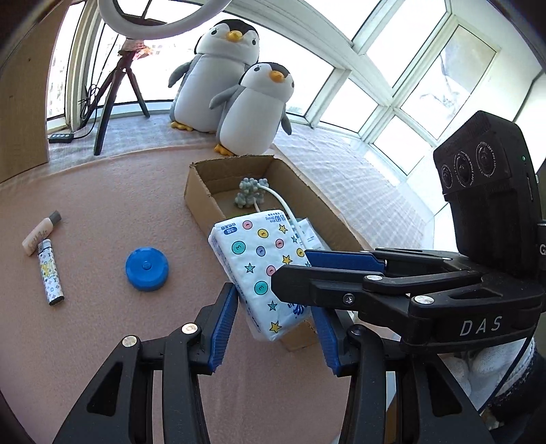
Operator: What's the camera's distance to point (252, 102) in centimeters?
Robot: 32.9
Operator: what is distance of point (358, 293) to the camera
Give it in centimeters.
Robot: 7.7
Operator: What's the depth to point (202, 157) in centimeters?
Robot: 37.0
Operator: please estimate depth for point (315, 391)
Give it in centimeters.
Robot: 19.2
Operator: Give me the range from the camera to point (149, 239). Give it in centimeters.
Robot: 22.5
Operator: For point (356, 235) and point (307, 257), which is farther from the camera?
Robot: point (356, 235)
Operator: How far is point (307, 257) away from point (356, 235) in centimeters?
Robot: 32.2
